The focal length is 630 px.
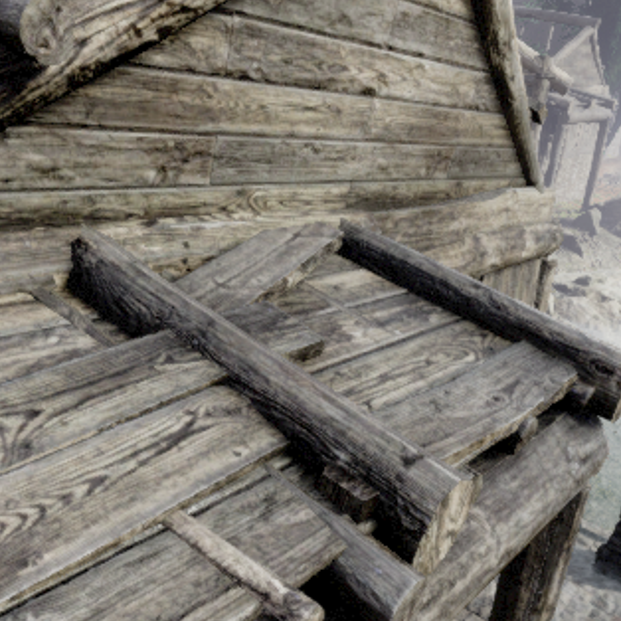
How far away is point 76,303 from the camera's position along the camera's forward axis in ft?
10.2

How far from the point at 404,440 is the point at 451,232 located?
4.44m

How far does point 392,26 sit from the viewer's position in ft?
15.9

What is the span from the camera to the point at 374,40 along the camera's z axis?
4745 millimetres

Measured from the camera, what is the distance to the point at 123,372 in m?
2.52

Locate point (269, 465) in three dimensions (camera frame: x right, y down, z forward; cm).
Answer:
(-16, 61, 238)

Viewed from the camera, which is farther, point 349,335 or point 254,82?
point 254,82

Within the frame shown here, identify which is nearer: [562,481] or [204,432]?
[204,432]

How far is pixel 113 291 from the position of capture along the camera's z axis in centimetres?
308

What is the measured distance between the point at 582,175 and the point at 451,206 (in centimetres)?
3497

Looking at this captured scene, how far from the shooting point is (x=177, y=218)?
391 centimetres

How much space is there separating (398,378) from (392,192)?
108 inches

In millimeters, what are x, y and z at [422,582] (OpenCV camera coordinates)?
(379, 930, 2061)

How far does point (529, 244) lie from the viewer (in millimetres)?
7995

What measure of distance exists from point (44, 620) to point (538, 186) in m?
7.69

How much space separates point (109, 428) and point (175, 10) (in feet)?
6.89

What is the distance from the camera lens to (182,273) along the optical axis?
3.82 m

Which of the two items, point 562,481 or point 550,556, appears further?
point 550,556

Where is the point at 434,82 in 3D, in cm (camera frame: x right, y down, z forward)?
(95, -174, 553)

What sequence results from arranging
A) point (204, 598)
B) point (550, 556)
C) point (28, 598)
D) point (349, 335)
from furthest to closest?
point (550, 556), point (349, 335), point (204, 598), point (28, 598)

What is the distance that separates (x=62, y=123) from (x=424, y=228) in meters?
3.78

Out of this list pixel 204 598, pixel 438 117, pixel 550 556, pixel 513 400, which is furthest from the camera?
pixel 438 117

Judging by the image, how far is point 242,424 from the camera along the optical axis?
8.13 ft
